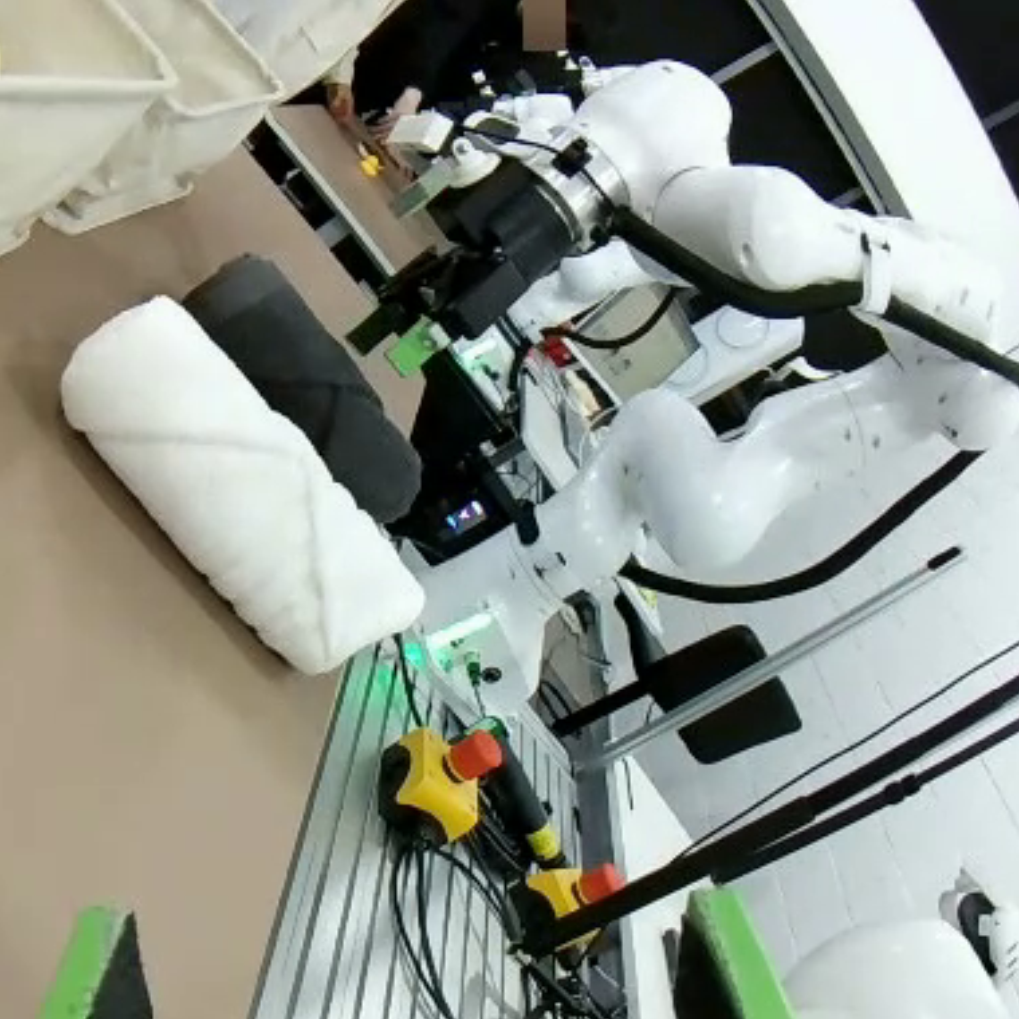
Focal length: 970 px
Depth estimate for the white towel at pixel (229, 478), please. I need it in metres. approximately 0.459 m
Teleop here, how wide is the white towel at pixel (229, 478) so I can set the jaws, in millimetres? approximately 84 mm
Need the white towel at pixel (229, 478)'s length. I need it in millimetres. approximately 209 mm
